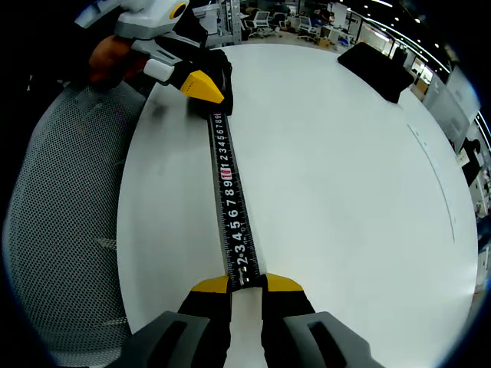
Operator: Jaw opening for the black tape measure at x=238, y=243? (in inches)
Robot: That'd be about 0.9 in.
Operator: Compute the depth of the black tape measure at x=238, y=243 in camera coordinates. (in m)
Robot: Somewhere near 0.116 m.
